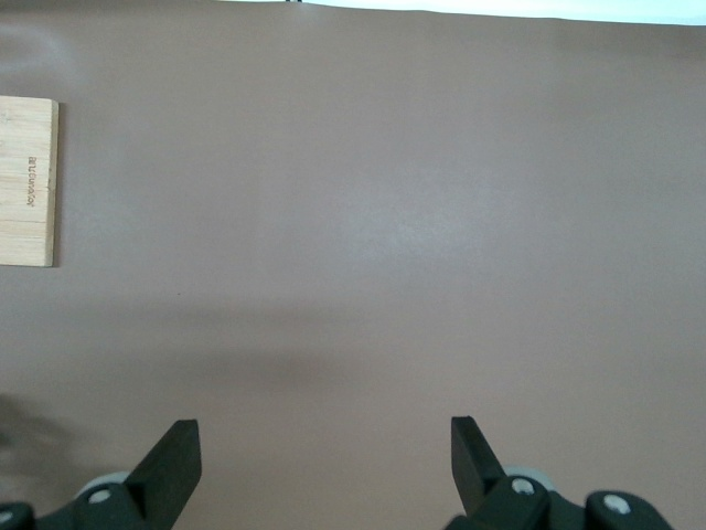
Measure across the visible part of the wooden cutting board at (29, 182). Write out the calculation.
Actual size ≈ 23.6 cm
Edges: (29, 98), (29, 265)
Apparent size = 265 − 98 = 167 px
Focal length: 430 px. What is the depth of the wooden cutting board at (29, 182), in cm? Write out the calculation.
Distance from the camera = focal length × actual size ÷ apparent size = 430 × 23.6 ÷ 167 = 60.8 cm
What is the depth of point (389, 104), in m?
0.62
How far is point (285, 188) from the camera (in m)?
0.62
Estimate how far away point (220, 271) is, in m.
0.63
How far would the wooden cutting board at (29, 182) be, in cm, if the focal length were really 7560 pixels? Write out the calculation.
Distance from the camera = focal length × actual size ÷ apparent size = 7560 × 23.6 ÷ 167 = 1068.4 cm
